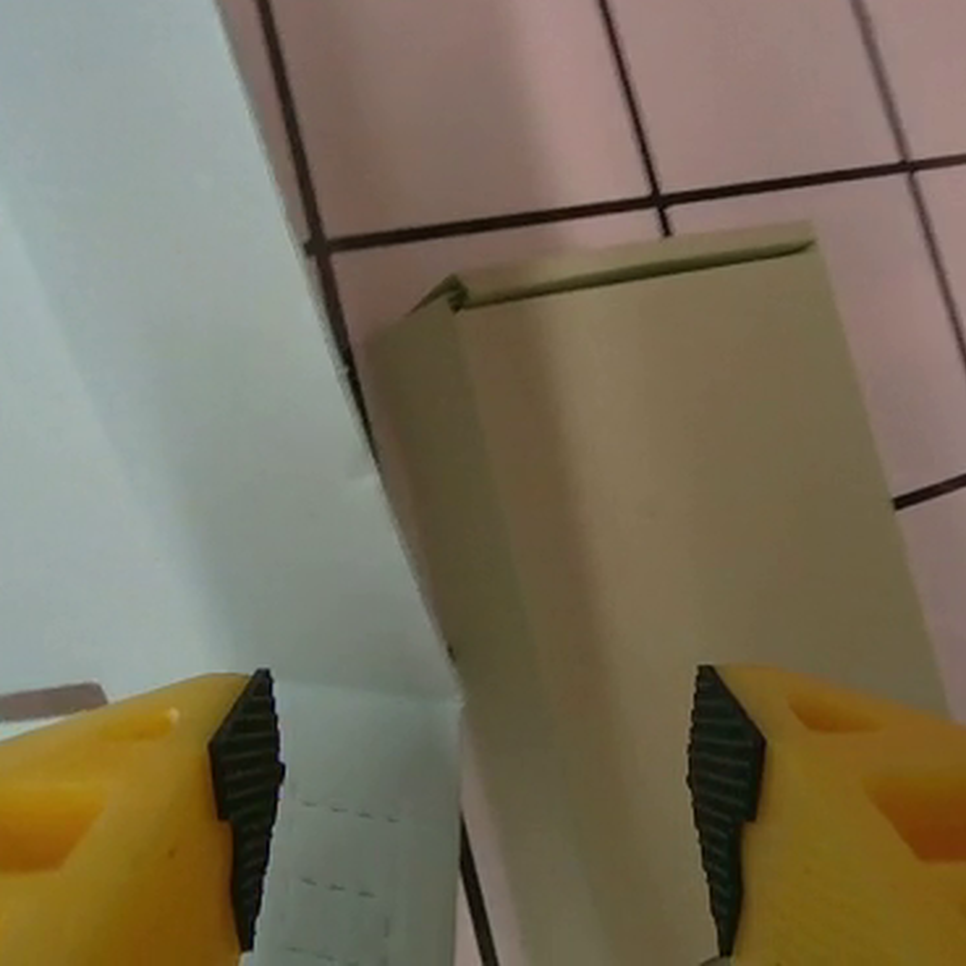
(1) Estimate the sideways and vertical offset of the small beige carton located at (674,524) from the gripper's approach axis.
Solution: Right by 43mm and down by 61mm.
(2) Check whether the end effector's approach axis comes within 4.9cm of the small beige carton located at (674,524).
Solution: No.
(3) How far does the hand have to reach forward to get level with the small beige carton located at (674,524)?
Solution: 114mm.
